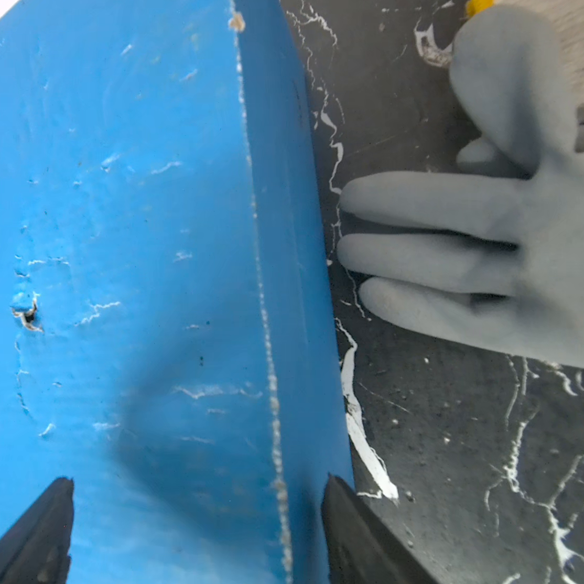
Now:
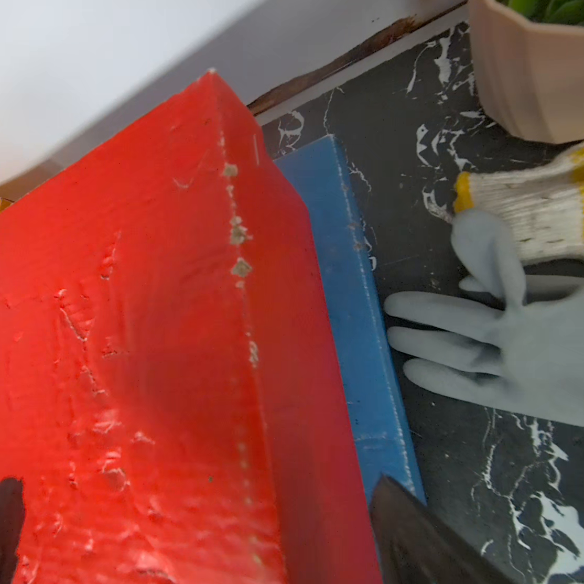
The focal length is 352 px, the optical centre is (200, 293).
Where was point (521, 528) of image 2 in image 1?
[568, 556]
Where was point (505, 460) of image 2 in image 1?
[542, 446]
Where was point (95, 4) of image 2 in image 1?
out of view
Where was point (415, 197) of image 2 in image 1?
[404, 41]
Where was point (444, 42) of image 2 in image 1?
out of view
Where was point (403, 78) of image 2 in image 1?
out of view
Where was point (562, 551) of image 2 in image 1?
out of view
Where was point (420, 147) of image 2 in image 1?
out of view
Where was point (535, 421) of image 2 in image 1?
out of view
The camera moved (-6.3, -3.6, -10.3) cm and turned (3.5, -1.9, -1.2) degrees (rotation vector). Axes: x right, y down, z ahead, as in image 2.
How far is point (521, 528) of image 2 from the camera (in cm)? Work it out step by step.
Match in image 1: (568, 556)
Lens distortion: small, but non-square pixels can throw off triangulation
Estimated depth ≈ 23.0 cm
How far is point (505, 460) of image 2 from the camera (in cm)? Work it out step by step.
Match in image 1: (542, 446)
Lens distortion: small, but non-square pixels can throw off triangulation
Estimated depth ≈ 23.9 cm
